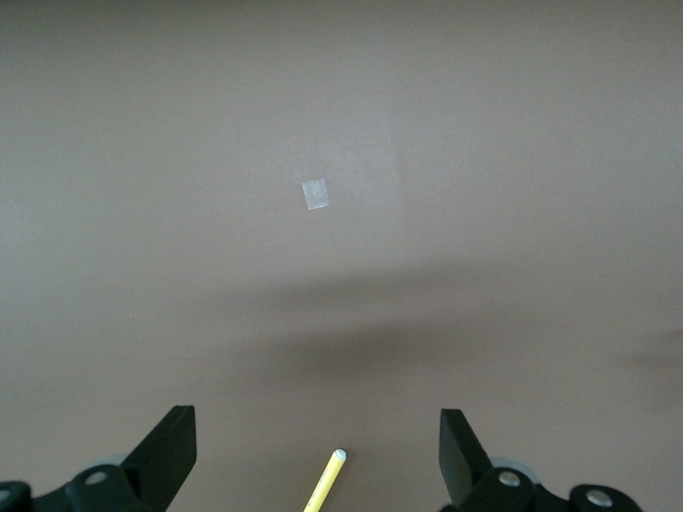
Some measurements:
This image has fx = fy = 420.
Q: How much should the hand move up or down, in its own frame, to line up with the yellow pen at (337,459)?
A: Move the gripper 19.6 cm down.
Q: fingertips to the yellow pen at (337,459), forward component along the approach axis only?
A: Something like 29.9 cm.
